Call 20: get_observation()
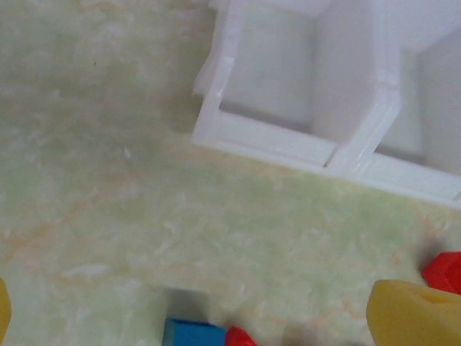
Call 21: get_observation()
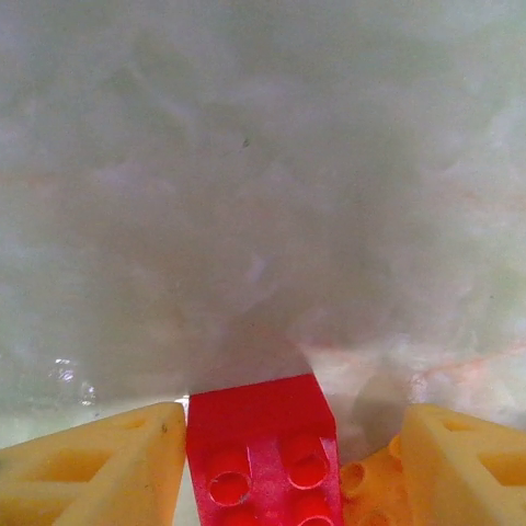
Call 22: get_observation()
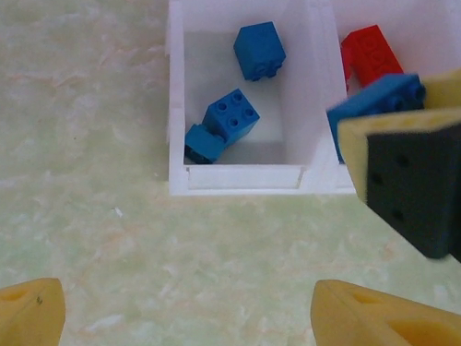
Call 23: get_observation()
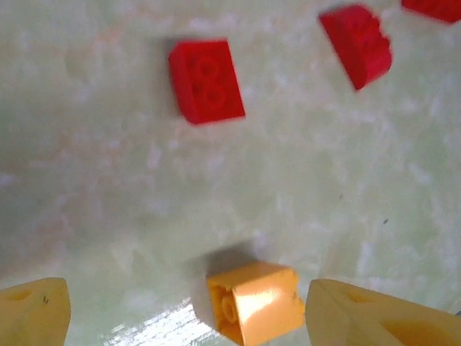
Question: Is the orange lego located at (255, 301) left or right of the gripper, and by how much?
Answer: 35 mm right

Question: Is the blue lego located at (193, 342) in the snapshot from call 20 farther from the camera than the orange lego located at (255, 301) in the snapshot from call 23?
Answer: yes

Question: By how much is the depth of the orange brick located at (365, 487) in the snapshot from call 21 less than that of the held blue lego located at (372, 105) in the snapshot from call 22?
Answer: 69 mm

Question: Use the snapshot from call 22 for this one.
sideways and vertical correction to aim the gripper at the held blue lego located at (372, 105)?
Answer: 89 mm right, then 10 mm up

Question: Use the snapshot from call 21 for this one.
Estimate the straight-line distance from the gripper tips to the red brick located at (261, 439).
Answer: 12 mm

